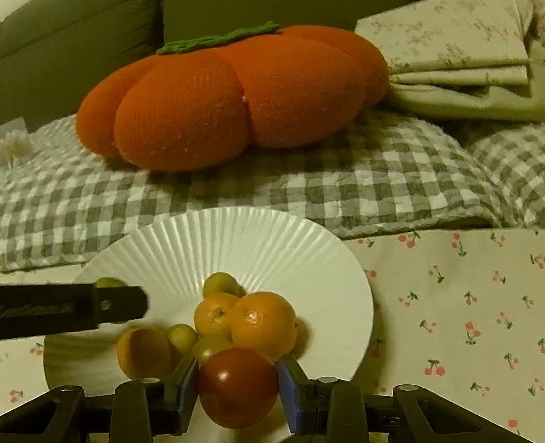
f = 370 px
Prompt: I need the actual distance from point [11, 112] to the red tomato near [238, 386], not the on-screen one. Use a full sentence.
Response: Point [11, 112] and the red tomato near [238, 386] are 109.6 cm apart.

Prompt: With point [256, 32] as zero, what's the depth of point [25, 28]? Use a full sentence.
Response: Depth-wise, point [25, 28] exceeds point [256, 32] by 42.7 cm.

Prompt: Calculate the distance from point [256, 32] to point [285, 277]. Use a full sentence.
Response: The 3D distance between point [256, 32] and point [285, 277] comes to 27.4 cm.

